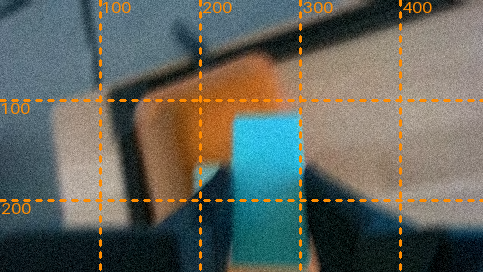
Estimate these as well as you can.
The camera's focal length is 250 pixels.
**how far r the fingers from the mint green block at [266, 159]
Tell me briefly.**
Approximately 16 mm.

